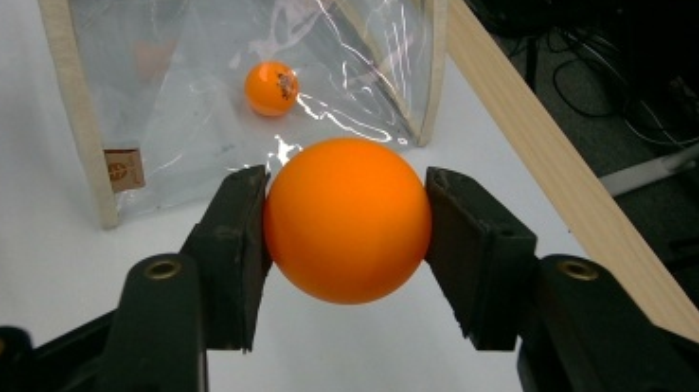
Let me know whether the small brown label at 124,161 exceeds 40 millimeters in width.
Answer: No
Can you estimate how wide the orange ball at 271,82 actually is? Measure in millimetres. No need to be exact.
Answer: Approx. 36 millimeters
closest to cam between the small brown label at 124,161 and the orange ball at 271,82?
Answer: The small brown label
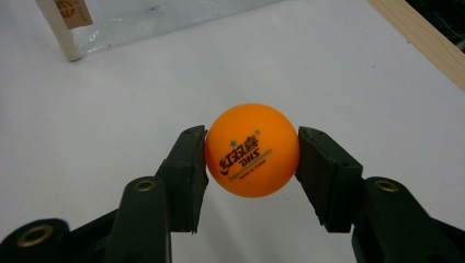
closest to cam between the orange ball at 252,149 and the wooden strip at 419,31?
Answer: The orange ball
